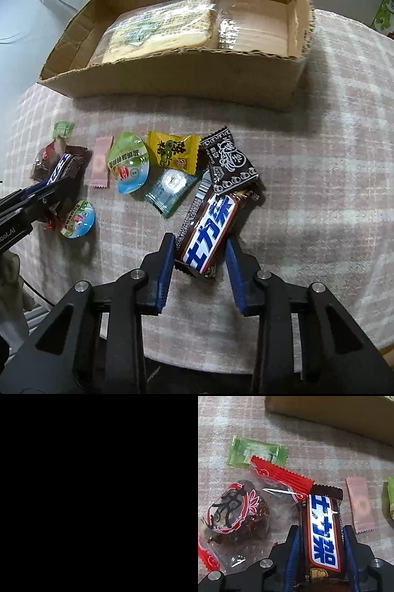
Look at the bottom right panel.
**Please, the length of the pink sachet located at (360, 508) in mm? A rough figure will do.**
50

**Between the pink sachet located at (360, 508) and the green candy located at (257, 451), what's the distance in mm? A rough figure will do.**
98

